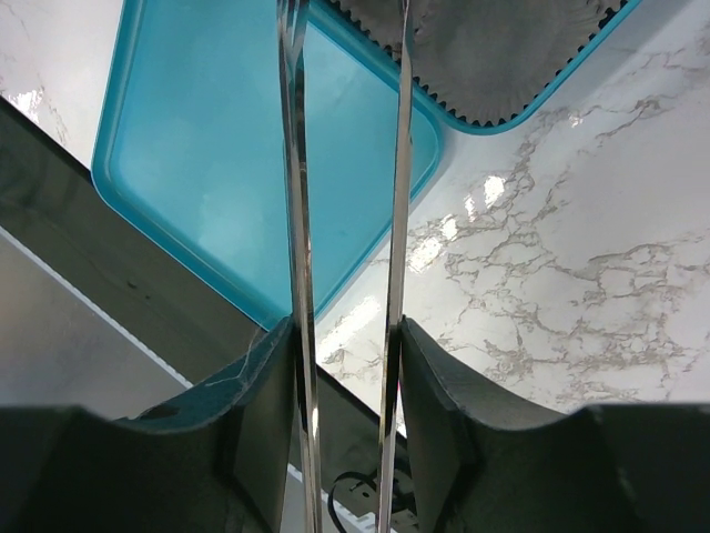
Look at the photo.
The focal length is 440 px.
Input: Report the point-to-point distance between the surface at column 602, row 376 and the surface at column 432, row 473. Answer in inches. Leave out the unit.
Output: 8.0
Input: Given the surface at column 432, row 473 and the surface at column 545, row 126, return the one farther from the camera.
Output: surface at column 545, row 126
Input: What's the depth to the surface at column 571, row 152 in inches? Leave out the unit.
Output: 7.7
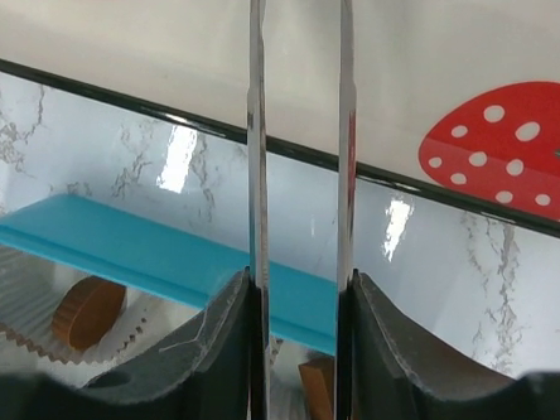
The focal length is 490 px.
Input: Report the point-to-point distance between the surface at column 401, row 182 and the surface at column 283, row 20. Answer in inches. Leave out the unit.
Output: 3.3
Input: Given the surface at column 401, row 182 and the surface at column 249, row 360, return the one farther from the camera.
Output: surface at column 401, row 182
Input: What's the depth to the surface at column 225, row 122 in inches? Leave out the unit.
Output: 8.5
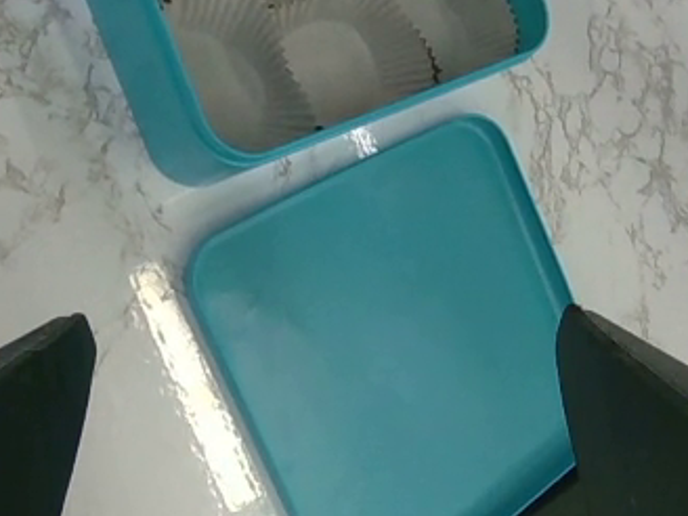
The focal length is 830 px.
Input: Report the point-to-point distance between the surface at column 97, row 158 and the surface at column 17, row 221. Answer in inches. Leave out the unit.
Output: 1.6
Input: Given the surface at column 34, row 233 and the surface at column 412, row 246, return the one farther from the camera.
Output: surface at column 412, row 246
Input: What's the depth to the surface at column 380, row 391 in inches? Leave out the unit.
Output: 15.1
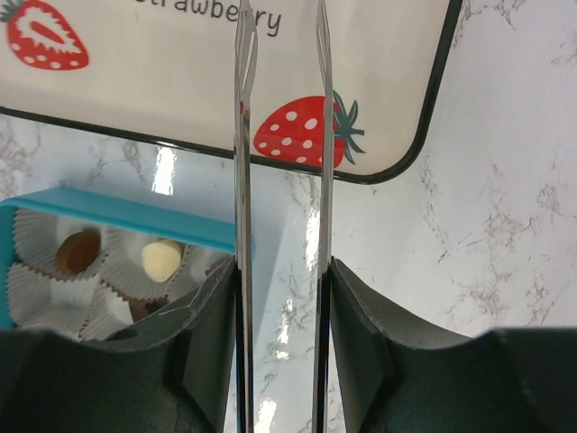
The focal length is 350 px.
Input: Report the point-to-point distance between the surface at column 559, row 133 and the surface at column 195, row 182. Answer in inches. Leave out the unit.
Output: 11.9
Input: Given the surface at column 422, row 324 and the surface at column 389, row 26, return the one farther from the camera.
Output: surface at column 389, row 26
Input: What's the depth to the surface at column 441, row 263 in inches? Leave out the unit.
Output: 12.2
